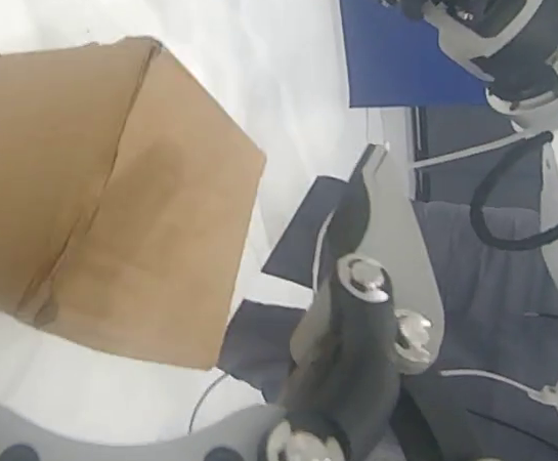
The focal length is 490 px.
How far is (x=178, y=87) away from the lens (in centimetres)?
14.1

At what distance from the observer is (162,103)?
5.34 inches

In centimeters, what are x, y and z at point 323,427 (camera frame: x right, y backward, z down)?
(0.5, -7.5, 2.6)

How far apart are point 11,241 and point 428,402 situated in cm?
10.2

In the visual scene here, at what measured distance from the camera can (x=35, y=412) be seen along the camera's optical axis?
209 millimetres

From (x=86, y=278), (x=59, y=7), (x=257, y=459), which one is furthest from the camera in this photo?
(x=59, y=7)

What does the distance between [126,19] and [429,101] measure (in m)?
0.53

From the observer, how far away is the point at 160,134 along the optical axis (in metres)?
0.14

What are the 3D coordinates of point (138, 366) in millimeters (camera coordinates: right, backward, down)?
(-76, -280, 76)

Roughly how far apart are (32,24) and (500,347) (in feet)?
2.74

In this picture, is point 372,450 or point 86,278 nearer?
point 372,450

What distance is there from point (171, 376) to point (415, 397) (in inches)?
9.63

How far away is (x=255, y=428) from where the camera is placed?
72mm

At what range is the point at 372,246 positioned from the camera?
107 millimetres

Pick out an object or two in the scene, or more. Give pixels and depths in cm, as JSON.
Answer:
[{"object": "carton", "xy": [90, 204], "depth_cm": 11.9}]

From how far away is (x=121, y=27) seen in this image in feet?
0.76

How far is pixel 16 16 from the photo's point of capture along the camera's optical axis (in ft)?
0.55

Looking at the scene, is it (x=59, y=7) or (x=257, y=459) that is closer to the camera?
(x=257, y=459)
